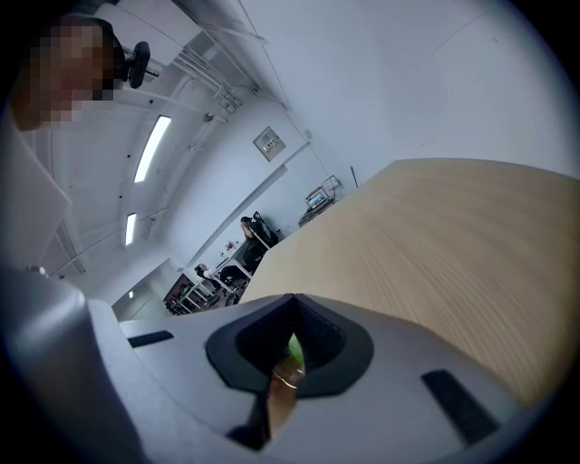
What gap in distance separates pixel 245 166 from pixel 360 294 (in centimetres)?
295.9

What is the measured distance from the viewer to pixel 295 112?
5.811ft

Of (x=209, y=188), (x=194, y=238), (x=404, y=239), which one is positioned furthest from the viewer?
(x=194, y=238)

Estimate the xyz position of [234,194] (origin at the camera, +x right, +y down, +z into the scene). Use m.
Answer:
(-1.304, -0.774, 2.842)

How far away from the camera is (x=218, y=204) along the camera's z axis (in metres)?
2.962

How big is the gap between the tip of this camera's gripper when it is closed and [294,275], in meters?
0.352

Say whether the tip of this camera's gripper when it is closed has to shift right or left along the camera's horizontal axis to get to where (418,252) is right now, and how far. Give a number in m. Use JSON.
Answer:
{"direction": "right", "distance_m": 0.231}

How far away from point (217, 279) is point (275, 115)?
11.931 feet

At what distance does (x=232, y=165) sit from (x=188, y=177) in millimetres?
1251

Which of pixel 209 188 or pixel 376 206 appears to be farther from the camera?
pixel 209 188

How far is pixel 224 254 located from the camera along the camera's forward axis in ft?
11.236

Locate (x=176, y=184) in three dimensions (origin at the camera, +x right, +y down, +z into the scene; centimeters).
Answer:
(-285.3, -109.8, 266.0)

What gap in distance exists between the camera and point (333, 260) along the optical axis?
14.24 inches

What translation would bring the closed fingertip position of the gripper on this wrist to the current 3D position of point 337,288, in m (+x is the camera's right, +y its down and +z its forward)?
(0.102, 0.074, 0.167)

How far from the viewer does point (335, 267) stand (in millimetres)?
334

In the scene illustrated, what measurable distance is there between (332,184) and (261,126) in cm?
176.3

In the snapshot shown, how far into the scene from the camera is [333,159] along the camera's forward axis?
77.70 inches

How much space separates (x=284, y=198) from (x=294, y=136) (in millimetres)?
1250

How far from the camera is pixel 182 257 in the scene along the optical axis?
150.84 inches

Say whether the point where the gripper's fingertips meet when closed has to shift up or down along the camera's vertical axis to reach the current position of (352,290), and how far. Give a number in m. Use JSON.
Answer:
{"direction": "down", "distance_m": 0.066}

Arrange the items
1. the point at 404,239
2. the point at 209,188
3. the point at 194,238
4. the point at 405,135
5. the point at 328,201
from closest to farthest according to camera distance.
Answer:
the point at 404,239 → the point at 405,135 → the point at 328,201 → the point at 209,188 → the point at 194,238

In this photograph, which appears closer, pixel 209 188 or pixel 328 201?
pixel 328 201

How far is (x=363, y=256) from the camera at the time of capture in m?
0.294

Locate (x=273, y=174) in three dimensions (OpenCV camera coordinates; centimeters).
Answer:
(-40.8, -111.8, 266.0)

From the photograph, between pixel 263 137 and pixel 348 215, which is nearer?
pixel 348 215

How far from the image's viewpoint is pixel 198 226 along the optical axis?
325.5 centimetres

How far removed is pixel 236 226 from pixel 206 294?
3023 millimetres
